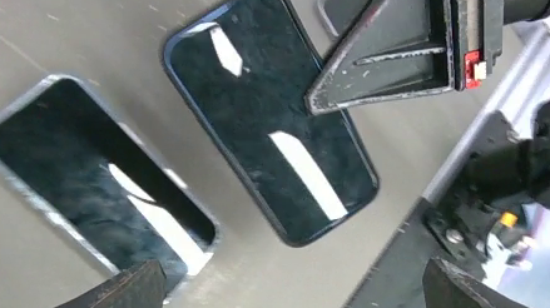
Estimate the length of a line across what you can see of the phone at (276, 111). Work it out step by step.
Real size ≈ 14.1 cm
Endpoints: (211, 11), (346, 218)
Apparent size = sqrt((346 - 211)^2 + (218 - 11)^2) = 247 px
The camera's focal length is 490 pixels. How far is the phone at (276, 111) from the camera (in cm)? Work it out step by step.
Distance from the camera = focal length * real size / apparent size = 490 * 14.1 / 247 = 28.0 cm
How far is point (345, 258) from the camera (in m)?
0.415
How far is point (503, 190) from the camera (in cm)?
48.2
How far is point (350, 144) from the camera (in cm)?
29.5
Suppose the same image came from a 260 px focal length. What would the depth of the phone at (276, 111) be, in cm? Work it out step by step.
Distance from the camera = focal length * real size / apparent size = 260 * 14.1 / 247 = 14.8 cm
